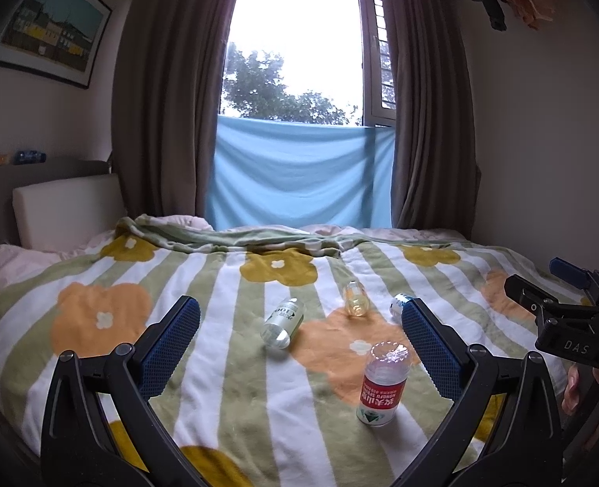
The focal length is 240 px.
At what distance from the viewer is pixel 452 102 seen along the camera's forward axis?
3.399ft

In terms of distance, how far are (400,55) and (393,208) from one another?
36.15 inches

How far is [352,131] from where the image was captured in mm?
1231

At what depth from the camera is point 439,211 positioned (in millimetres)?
1264

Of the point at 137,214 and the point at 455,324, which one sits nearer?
the point at 455,324

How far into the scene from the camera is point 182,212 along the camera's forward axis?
1.01 metres

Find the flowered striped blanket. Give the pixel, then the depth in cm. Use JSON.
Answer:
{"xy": [224, 401], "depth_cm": 29.2}

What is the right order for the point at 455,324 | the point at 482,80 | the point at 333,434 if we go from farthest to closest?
the point at 482,80
the point at 455,324
the point at 333,434

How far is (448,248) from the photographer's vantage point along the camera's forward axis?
0.90 metres

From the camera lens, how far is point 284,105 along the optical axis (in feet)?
3.79

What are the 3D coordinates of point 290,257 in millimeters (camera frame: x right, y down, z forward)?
(-30, 45, 784)

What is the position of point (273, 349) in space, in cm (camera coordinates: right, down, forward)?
(-4.8, 19.9, 42.2)

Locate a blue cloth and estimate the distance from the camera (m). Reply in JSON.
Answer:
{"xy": [302, 174], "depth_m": 1.252}

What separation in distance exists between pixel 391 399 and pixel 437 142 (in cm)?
131.4

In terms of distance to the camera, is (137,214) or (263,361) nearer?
(263,361)

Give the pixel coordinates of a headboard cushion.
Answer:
(67, 209)

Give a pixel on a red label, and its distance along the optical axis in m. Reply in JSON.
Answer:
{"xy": [382, 383], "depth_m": 0.246}

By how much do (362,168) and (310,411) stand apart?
4.140 ft

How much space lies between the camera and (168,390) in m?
0.28

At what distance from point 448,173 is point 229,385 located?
1.45 metres

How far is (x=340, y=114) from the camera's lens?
1226 mm
